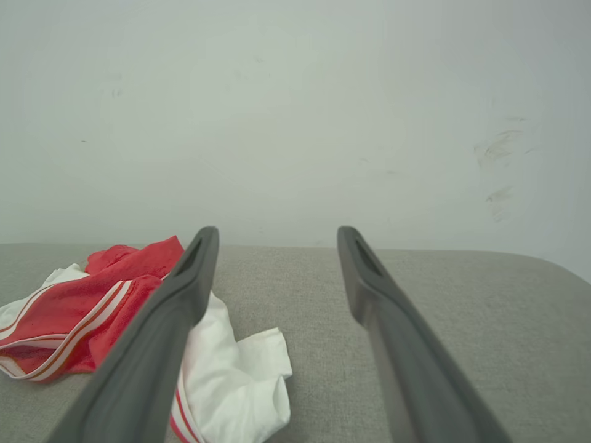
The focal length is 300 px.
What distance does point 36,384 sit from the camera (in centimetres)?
24.0

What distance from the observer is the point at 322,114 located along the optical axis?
57.5cm

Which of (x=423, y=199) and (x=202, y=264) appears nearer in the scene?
(x=202, y=264)

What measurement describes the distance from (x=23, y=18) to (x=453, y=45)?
0.830 metres

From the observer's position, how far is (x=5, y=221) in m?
0.740

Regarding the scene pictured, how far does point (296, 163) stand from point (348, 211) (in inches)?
5.96

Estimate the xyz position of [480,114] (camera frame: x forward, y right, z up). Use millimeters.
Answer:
(555, 334, 194)

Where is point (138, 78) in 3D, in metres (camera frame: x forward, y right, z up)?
(0.573, -0.315, 0.288)

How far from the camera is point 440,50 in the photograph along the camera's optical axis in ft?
1.710

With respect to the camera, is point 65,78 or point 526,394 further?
point 65,78

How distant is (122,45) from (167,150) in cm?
21.5

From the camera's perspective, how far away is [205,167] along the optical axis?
633 millimetres

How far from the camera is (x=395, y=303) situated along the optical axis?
76mm

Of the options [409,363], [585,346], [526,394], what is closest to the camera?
[409,363]

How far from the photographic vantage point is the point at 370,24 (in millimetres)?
514

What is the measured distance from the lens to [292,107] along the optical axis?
575 millimetres

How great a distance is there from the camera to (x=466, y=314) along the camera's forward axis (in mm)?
324

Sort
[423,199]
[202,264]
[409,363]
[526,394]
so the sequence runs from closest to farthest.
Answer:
[409,363] → [202,264] → [526,394] → [423,199]

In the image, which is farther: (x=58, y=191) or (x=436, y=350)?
(x=58, y=191)

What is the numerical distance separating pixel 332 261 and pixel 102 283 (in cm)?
28.7

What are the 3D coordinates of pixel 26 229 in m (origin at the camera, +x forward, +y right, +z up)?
(0.744, -0.723, -0.023)

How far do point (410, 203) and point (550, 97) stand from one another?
29.6cm
